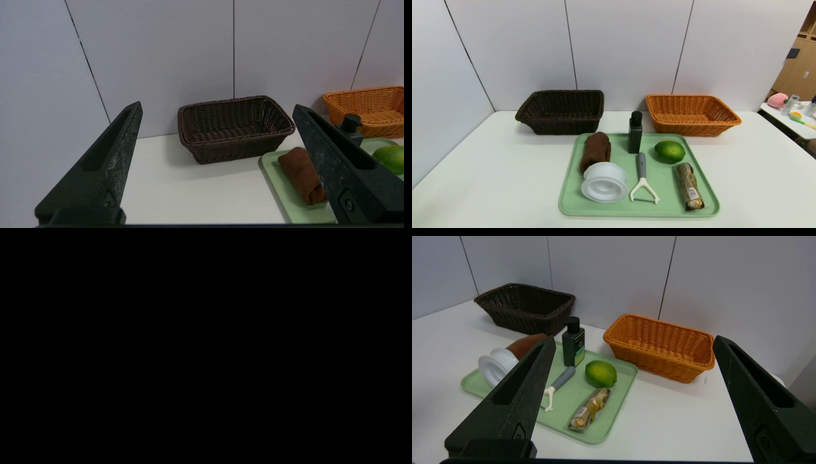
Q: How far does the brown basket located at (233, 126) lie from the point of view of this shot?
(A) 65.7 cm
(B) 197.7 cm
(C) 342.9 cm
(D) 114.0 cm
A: (A)
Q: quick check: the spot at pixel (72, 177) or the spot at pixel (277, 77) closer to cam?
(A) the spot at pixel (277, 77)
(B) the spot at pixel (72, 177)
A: (B)
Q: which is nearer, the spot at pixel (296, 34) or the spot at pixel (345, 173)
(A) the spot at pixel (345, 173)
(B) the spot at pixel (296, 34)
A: (A)
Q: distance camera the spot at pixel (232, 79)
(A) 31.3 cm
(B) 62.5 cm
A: (B)
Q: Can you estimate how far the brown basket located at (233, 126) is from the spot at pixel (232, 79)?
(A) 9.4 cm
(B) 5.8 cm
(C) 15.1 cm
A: (C)
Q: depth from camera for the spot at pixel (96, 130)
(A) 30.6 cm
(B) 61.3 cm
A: (B)
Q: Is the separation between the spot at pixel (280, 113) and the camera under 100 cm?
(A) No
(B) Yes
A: (B)
